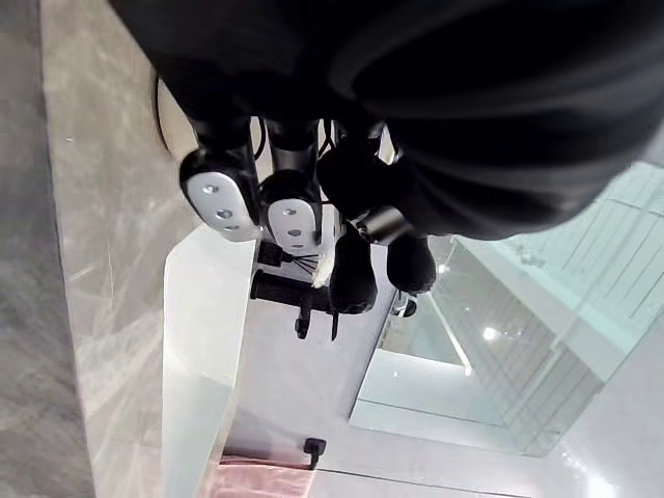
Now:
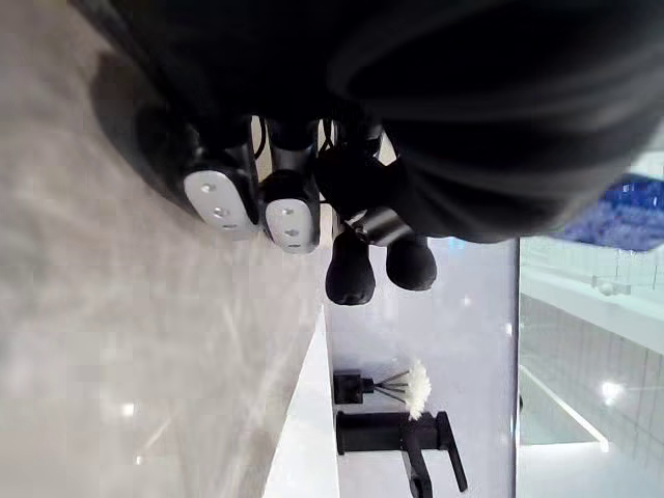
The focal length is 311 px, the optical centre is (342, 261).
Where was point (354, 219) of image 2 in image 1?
on the gripper
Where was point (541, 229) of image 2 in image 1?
on the gripper
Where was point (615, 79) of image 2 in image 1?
on the gripper
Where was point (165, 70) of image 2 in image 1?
on the gripper
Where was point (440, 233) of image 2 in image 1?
on the gripper
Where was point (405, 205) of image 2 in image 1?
on the gripper
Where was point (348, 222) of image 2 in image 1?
on the gripper
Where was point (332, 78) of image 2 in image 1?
on the gripper
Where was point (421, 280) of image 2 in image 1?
on the gripper
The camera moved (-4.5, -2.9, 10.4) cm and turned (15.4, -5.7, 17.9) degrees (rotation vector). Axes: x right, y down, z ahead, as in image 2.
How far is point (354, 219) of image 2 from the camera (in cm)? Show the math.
Match in image 1: it moves with the camera, so can't triangulate
Estimated depth ≈ 9.1 cm
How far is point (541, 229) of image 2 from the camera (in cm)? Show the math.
Match in image 1: it moves with the camera, so can't triangulate
Estimated depth ≈ 6.9 cm
